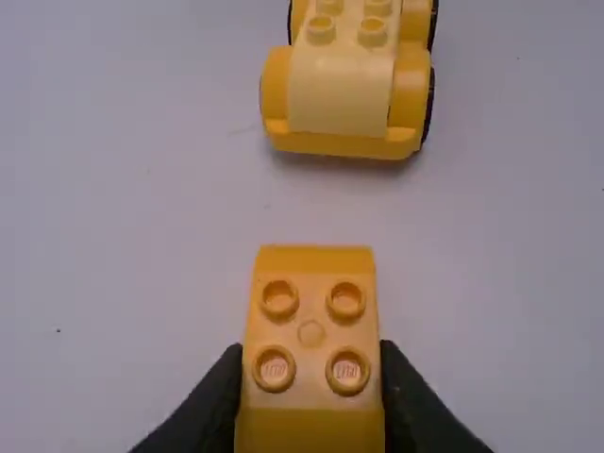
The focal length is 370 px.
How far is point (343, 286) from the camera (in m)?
0.092
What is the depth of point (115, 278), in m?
0.123
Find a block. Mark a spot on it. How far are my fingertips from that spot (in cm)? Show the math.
Where the fingertips would meet: pixel (312, 363), depth ~ 9.5 cm
Block: pixel (311, 387), depth ~ 8.2 cm
Ahead = object depth - fingertip depth = 8.2 - 9.5 = -1.3 cm
Right of the fingertips ~ 0.0 cm
Down from the fingertips ~ 0.1 cm
Straight-line distance = sqrt(ahead**2 + right**2 + down**2) = sqrt((-1.3)**2 + 0.0**2 + 0.1**2) = 1.3 cm
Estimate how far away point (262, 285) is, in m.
0.092
